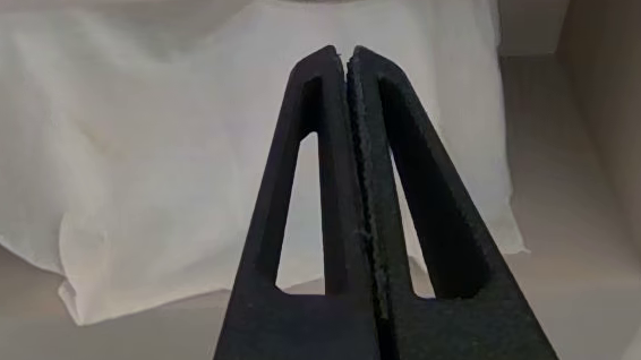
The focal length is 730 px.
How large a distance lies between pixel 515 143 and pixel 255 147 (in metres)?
0.361

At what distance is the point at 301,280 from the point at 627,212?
0.363 metres

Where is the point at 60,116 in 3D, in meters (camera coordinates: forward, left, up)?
(0.661, 0.238, 0.059)

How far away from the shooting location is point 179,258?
749mm

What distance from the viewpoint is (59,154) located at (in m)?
0.691

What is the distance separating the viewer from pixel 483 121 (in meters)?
0.725

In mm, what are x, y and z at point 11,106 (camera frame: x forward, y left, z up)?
(649, 279, 66)

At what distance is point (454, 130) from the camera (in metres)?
0.698

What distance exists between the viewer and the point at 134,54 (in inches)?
24.40

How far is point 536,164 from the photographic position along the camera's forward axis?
86.8 cm

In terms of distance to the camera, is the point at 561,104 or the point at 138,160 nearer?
the point at 138,160

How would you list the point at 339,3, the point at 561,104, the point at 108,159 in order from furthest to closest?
the point at 561,104 > the point at 108,159 > the point at 339,3

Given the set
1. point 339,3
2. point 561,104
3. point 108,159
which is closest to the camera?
point 339,3

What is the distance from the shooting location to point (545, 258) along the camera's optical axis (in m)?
0.794

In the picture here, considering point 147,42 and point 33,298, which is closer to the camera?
point 147,42

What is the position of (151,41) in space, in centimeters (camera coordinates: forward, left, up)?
(61.4, 14.5, 11.9)

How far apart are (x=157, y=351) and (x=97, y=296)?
124mm

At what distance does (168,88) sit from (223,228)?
0.524 feet

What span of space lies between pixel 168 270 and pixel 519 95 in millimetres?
483

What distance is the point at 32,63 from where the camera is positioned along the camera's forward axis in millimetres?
620

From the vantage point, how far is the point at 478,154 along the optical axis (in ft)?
2.437

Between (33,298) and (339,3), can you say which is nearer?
(339,3)

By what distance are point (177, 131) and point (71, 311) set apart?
0.233 meters
